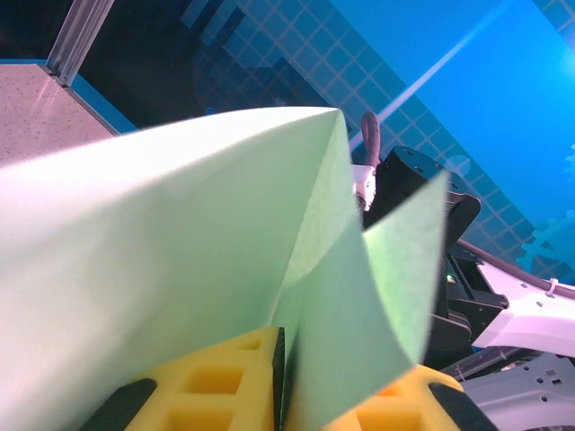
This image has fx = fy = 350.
<question>How far away does pixel (285,128) sit from the point where this was shot?</question>
<answer>About 8.0 cm.</answer>
<question>How far is pixel (526,153) located from pixel (395,82)?</question>
<answer>About 24.7 cm.</answer>
<question>How far off is pixel (547,145) from whoever took this picture?</question>
<answer>About 56.2 cm.</answer>
<question>Would you say pixel (526,153) sits under 81 cm away from the camera? Return a boolean.</question>
<answer>True</answer>
<question>What's the distance to pixel (395,82) from the camera position?</question>
<answer>About 57.7 cm.</answer>
